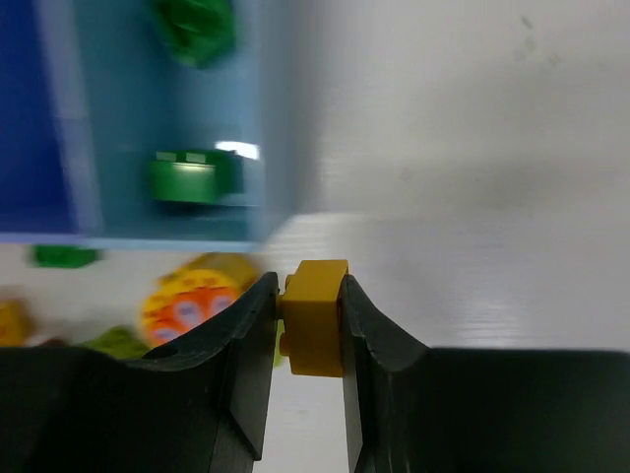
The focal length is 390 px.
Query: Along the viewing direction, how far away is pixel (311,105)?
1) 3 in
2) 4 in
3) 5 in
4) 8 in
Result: 4) 8 in
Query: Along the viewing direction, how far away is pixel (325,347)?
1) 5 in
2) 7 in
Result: 1) 5 in
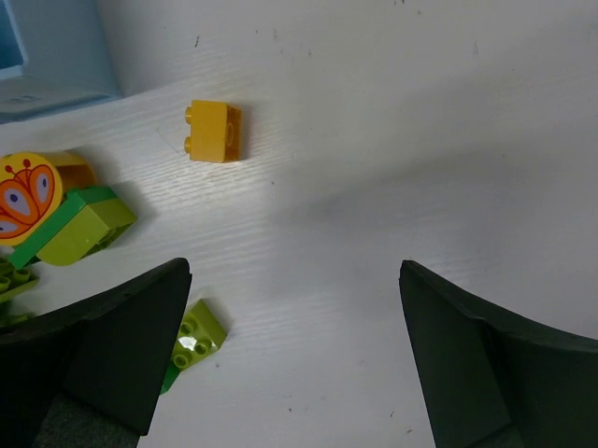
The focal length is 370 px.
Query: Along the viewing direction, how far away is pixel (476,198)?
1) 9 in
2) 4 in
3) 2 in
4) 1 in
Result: 1) 9 in
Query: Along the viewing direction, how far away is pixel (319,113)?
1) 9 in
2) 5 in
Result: 1) 9 in
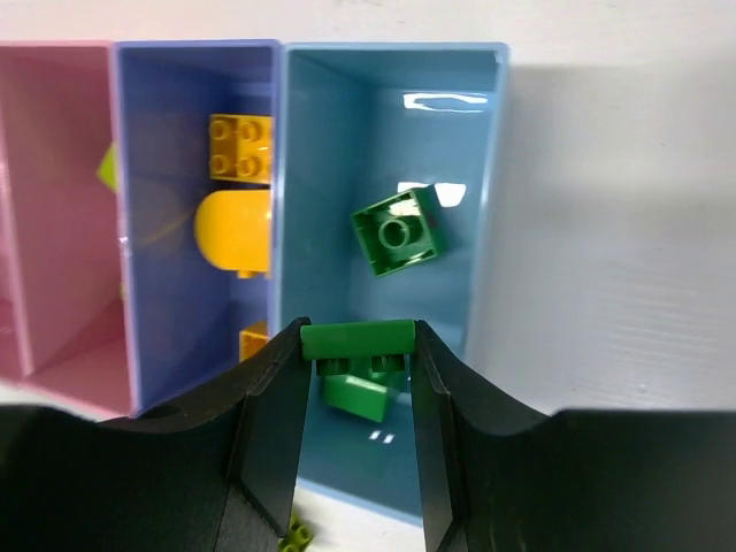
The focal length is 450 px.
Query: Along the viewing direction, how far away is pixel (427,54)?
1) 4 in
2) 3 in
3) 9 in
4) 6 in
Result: 4) 6 in
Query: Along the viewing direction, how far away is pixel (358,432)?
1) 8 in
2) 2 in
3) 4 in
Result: 1) 8 in
